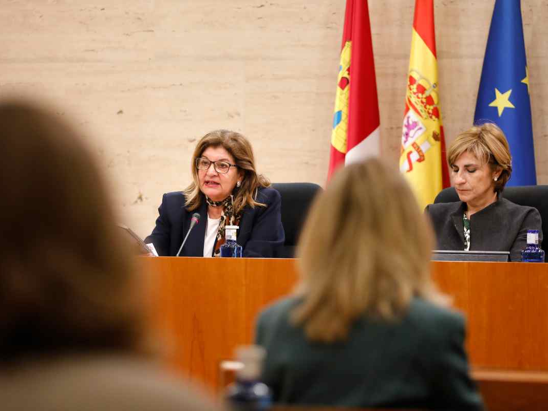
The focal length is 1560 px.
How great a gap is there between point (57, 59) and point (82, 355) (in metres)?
10.3

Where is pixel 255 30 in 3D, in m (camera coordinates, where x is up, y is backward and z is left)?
(1.26, -11.26, 0.13)

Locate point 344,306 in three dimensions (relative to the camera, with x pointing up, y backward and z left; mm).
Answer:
(-195, -3029, -137)

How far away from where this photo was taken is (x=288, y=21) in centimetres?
1119

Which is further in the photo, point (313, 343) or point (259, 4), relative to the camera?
point (259, 4)

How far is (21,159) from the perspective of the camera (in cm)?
156

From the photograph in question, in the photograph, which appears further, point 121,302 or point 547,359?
point 547,359

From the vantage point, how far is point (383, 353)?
302 cm

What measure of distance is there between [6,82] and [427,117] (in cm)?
346

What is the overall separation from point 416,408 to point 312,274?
0.34m

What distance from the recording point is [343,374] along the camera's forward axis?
10.1 ft

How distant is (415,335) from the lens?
119 inches

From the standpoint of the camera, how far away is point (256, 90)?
1125 cm

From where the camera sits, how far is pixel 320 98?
36.5 ft

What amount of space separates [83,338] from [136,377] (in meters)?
0.09

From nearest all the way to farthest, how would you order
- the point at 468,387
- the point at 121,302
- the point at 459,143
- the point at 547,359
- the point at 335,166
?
the point at 121,302 → the point at 468,387 → the point at 547,359 → the point at 459,143 → the point at 335,166

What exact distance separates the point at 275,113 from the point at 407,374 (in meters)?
8.25

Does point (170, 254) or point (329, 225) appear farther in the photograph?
point (170, 254)

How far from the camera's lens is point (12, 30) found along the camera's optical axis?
1176 cm

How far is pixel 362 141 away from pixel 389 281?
7.16 meters

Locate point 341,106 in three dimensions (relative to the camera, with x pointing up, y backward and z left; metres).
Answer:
(0.66, -10.46, -0.45)

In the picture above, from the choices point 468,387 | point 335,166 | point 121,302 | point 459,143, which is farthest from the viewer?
point 335,166

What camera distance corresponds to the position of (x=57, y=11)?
11646mm
